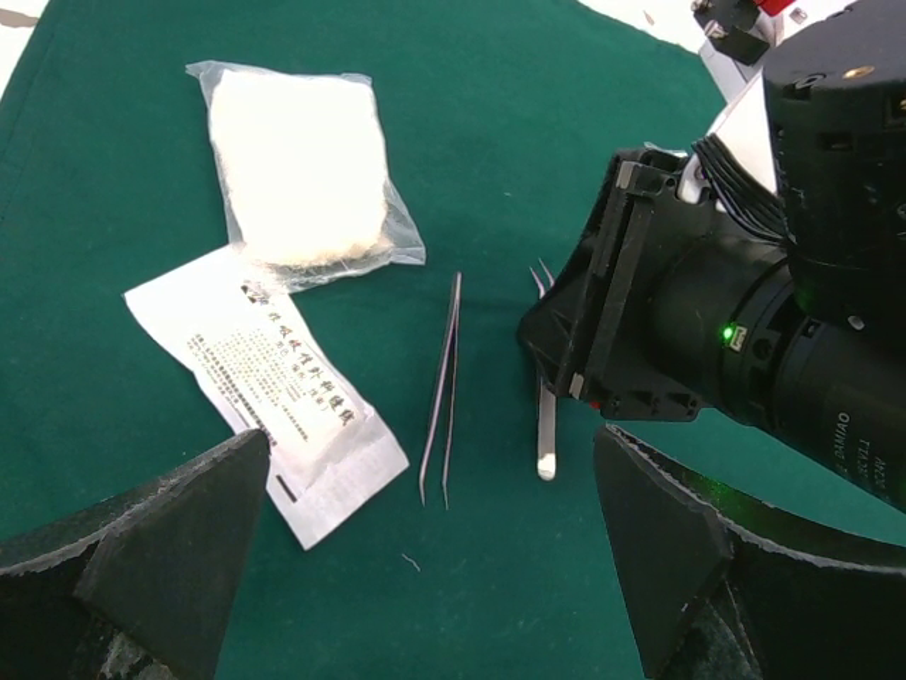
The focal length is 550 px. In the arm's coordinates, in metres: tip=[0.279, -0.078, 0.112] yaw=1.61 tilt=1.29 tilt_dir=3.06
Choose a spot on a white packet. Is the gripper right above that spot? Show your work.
White packet: pixel (249, 350)
Spot straight below the gripper: (349, 491)
Offset right in the image ≈ -0.048 m
Offset up in the image ≈ 0.055 m
Image right, in the arm's axes = (cos(yaw), sin(yaw)) = (cos(1.61), sin(1.61)) = (-0.039, 0.999)
Image up, in the arm's axes = (-sin(yaw), cos(yaw)) = (-0.999, -0.039)
Move = offset right * image right + offset up * image up = -0.048 * (-0.039, 0.999) + 0.055 * (-0.999, -0.039) = (-0.053, -0.050) m
Target = tip + move = (0.279, -0.078) + (-0.053, -0.050) = (0.226, -0.128) m
Length of the move = sqrt((-0.053)^2 + (-0.050)^2) = 0.073 m
Lined up (within 0.02 m)? 0.073 >= 0.02, so no
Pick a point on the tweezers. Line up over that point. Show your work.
Tweezers: pixel (450, 339)
Spot straight below the gripper: (349, 491)
Offset right in the image ≈ 0.046 m
Offset up in the image ≈ 0.079 m
Image right, in the arm's axes = (cos(yaw), sin(yaw)) = (cos(1.61), sin(1.61)) = (-0.039, 0.999)
Image up, in the arm's axes = (-sin(yaw), cos(yaw)) = (-0.999, -0.039)
Move = offset right * image right + offset up * image up = 0.046 * (-0.039, 0.999) + 0.079 * (-0.999, -0.039) = (-0.081, 0.043) m
Target = tip + move = (0.279, -0.078) + (-0.081, 0.043) = (0.198, -0.035) m
Length of the move = sqrt((-0.081)^2 + 0.043^2) = 0.092 m
Already lined up (within 0.02 m)? 0.092 >= 0.02, so no
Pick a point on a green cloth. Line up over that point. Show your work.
Green cloth: pixel (507, 98)
Spot straight below the gripper: (349, 491)
Offset right in the image ≈ 0.085 m
Offset up in the image ≈ 0.263 m
Image right, in the arm's axes = (cos(yaw), sin(yaw)) = (cos(1.61), sin(1.61)) = (-0.039, 0.999)
Image up, in the arm's axes = (-sin(yaw), cos(yaw)) = (-0.999, -0.039)
Move = offset right * image right + offset up * image up = 0.085 * (-0.039, 0.999) + 0.263 * (-0.999, -0.039) = (-0.266, 0.075) m
Target = tip + move = (0.279, -0.078) + (-0.266, 0.075) = (0.013, -0.003) m
Length of the move = sqrt((-0.266)^2 + 0.075^2) = 0.276 m
Already lined up (within 0.02 m)? 0.276 >= 0.02, so no
